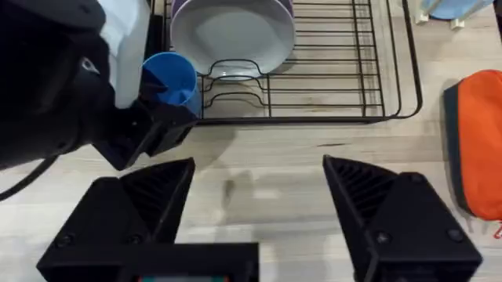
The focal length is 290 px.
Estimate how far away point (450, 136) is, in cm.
48.3
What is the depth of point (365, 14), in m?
0.527
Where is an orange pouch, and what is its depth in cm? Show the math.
Pixel: (478, 149)
Edges: (472, 74), (472, 215)
Size in the image = 215 - 74 = 141 px
True size: about 22.0 cm
Distance from the camera = focal length * true size / size in the image = 290 * 22.0 / 141 = 45.2 cm
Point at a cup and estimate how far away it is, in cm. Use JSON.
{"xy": [170, 78], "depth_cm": 41.9}
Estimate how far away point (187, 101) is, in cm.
35.2
